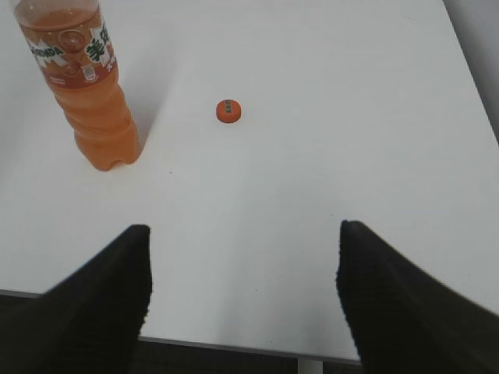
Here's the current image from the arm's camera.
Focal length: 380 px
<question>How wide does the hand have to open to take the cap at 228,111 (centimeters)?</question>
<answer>About 3.0cm.</answer>
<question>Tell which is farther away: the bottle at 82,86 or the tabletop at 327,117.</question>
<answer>The tabletop.</answer>
